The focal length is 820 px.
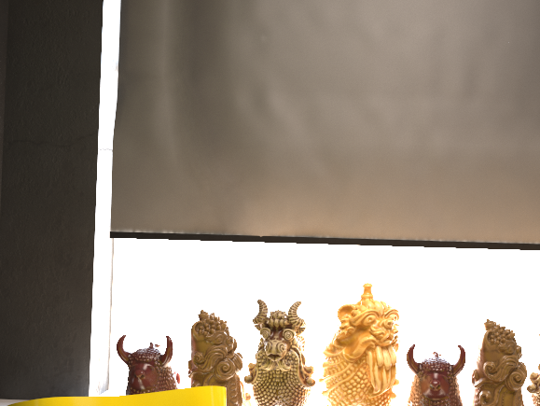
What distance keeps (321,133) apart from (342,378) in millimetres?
1177

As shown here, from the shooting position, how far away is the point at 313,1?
12.2 feet

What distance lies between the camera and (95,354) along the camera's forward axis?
12.7 ft

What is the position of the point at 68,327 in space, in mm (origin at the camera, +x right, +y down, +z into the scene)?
(-903, 559, 3833)

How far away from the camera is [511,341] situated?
9.71 ft

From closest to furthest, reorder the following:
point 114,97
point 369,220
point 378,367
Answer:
1. point 378,367
2. point 369,220
3. point 114,97

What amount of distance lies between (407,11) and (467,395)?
5.98 ft

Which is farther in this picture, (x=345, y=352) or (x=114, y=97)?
(x=114, y=97)

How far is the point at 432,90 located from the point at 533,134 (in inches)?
19.5

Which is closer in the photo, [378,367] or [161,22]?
[378,367]

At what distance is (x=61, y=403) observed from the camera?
239 cm

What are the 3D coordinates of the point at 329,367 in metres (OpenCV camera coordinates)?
(0.22, 0.60, 3.04)

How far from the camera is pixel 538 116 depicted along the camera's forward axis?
3590 millimetres

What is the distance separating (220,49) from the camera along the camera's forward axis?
3.75 meters

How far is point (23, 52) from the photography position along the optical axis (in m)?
3.89

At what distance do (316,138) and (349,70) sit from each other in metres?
0.34

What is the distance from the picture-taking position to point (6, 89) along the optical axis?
12.8ft

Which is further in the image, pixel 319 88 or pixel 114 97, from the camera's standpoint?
pixel 114 97

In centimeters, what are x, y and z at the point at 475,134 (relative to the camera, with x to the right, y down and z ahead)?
(92, -30, 362)

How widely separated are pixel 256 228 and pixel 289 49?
32.2 inches

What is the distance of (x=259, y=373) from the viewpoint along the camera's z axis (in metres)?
3.12

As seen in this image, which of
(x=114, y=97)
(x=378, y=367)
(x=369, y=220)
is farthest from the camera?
(x=114, y=97)

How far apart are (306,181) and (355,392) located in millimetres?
1063
